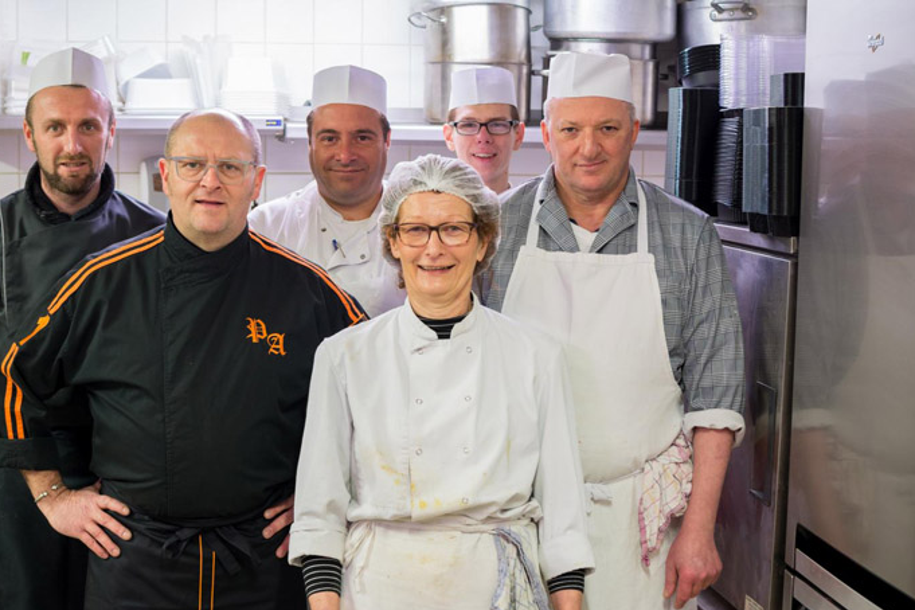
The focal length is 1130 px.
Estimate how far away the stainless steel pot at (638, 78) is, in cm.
347.7
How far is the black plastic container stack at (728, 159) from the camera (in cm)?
224.8
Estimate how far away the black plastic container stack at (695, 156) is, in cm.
232.6
